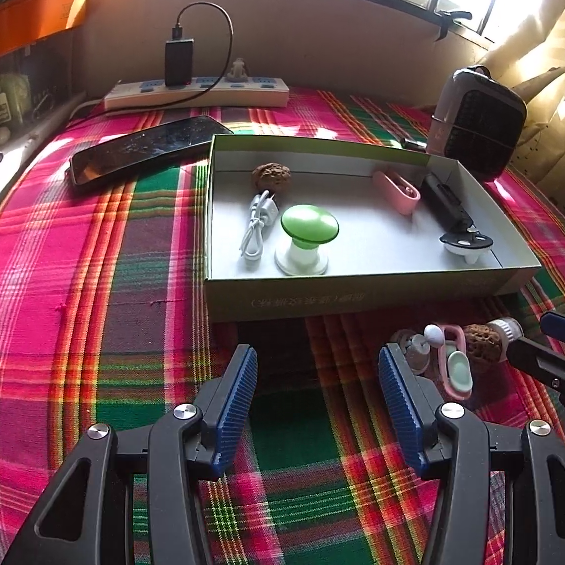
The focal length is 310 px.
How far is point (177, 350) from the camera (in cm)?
13.9
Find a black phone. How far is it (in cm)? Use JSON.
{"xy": [152, 149], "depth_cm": 23.1}
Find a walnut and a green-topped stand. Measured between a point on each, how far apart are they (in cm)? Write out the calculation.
Walnut: pixel (271, 176), depth ≈ 21.0 cm
Green-topped stand: pixel (310, 225), depth ≈ 16.8 cm
Difference in the image plane ≈ 5.1 cm
Depth difference = 21.0 - 16.8 = 4.2 cm
Total distance = √(difference in the image plane² + depth difference²) = √(5.1² + 4.2²) = 6.6 cm
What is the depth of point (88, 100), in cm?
37.4
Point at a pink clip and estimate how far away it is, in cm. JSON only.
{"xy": [401, 194], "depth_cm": 24.1}
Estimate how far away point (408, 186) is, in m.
0.252
